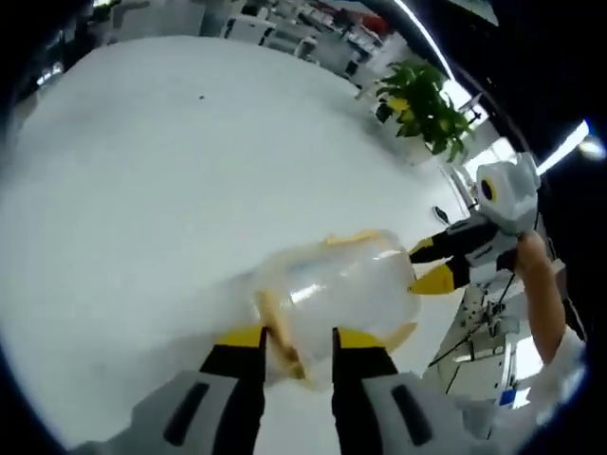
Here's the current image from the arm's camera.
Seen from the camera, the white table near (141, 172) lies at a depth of 17 cm.
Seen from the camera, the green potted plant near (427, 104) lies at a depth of 39 cm.
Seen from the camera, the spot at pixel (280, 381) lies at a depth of 16 cm.
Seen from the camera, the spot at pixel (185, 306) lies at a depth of 15 cm.
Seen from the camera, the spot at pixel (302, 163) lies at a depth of 30 cm.
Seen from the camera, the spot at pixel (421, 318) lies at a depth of 30 cm.
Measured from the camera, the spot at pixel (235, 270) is 19 cm away.
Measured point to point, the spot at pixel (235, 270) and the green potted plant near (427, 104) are 62 cm apart.
